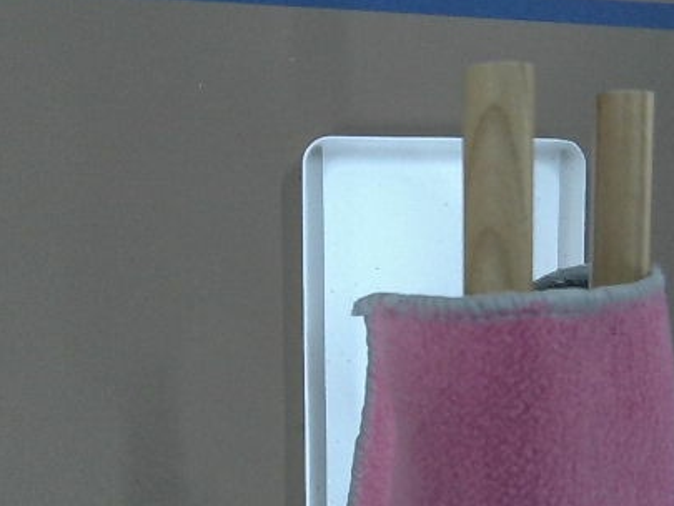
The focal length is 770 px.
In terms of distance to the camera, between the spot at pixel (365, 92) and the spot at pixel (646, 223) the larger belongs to the spot at pixel (365, 92).
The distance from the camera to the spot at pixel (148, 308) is 286 mm.
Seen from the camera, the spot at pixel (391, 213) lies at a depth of 290 mm.
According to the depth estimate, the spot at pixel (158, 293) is 286 mm from the camera.
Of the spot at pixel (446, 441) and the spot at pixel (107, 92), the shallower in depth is the spot at pixel (446, 441).
